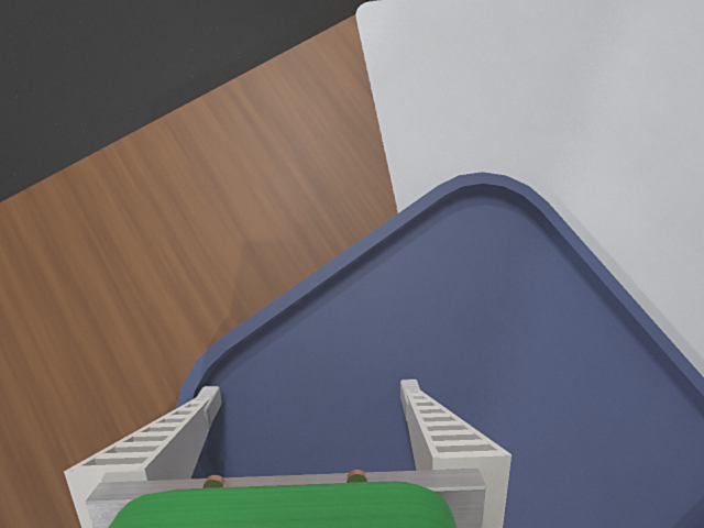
1. What distance is the tray at (481, 352) from the camera at?
14.4 centimetres
2. From where this photo was taken, how far away is the point at (655, 204)?
16.3 centimetres
3. how far apart the point at (141, 398) and the tray at (481, 352)
14.5 centimetres
4. Quick one: depth of the point at (128, 153)?
16.5 centimetres
